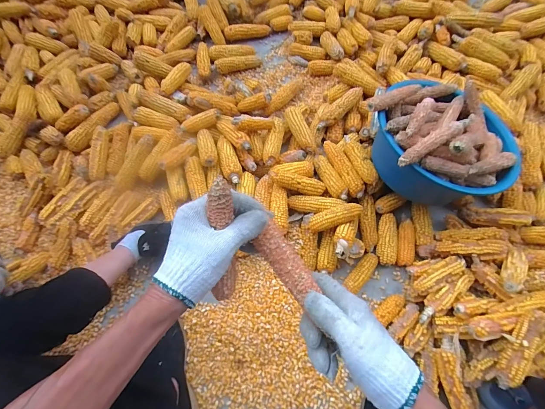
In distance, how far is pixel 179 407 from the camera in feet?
1.939

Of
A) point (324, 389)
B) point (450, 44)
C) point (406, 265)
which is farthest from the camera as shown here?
point (450, 44)

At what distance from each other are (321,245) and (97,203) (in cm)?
61.9

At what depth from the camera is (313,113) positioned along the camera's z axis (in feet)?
3.136

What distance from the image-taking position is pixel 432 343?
68.8cm

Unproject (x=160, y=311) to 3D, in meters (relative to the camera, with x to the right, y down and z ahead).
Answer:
(-0.109, 0.104, 0.283)

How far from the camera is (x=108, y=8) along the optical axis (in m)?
1.204

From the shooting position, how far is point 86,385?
25.4 centimetres

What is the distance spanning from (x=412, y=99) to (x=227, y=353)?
76.0cm

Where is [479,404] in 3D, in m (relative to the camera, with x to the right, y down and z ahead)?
(0.448, 0.434, 0.635)

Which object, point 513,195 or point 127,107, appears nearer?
point 513,195

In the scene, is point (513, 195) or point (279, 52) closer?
point (513, 195)

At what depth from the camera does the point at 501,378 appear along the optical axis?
1.878ft

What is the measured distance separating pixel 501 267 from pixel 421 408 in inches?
23.31

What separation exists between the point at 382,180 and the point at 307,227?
0.236 m

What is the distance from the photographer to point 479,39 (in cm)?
95.4

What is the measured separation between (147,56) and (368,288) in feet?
3.256

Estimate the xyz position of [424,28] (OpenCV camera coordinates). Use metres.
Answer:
(0.524, -0.605, 1.015)

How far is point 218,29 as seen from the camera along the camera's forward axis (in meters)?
1.085

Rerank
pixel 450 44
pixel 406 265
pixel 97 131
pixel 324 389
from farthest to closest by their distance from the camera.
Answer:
pixel 450 44 > pixel 97 131 > pixel 406 265 > pixel 324 389

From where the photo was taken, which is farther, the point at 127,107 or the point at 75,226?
the point at 127,107

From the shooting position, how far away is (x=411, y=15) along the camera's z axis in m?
1.061

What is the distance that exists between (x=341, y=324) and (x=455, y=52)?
40.24 inches
